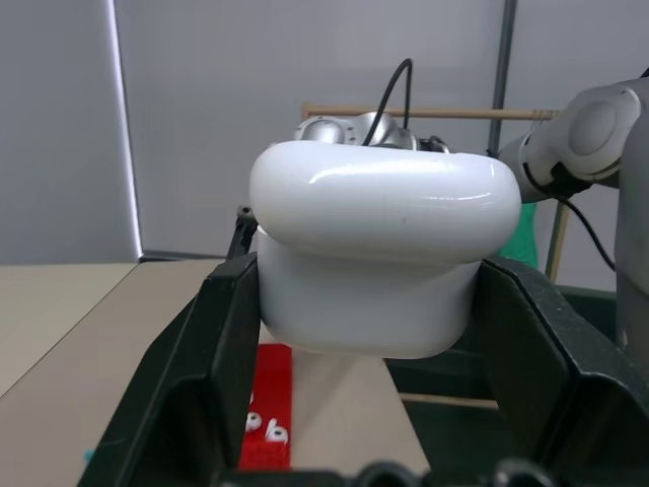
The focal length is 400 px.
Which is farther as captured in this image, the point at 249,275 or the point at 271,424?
the point at 271,424

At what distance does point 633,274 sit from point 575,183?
0.099m

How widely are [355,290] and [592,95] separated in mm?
316

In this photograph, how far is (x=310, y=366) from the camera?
0.408m

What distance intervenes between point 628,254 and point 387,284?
270 millimetres

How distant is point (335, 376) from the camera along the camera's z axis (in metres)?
0.393

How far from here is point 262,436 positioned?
1.025 ft

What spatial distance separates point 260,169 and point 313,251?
19mm

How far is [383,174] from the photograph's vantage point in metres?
0.073

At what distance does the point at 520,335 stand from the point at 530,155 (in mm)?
342

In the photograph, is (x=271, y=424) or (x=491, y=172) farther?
(x=271, y=424)

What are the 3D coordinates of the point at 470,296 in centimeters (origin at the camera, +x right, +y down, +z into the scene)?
(3.3, 1.2, 9.1)

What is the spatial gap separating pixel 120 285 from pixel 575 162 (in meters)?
0.603

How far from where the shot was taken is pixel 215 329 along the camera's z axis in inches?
2.64

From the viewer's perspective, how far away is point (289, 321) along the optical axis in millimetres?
92

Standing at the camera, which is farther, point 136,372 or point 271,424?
point 271,424

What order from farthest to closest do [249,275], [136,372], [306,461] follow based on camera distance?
[306,461] → [249,275] → [136,372]

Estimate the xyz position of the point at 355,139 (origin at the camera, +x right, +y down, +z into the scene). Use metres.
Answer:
(0.025, -0.086, 0.326)

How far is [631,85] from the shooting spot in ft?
0.933

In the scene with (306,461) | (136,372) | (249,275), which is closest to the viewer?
(136,372)

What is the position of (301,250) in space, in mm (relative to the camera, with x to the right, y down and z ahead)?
(-5, 1, 79)

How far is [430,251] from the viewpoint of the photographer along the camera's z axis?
0.076 metres

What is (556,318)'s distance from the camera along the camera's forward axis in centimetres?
6.6
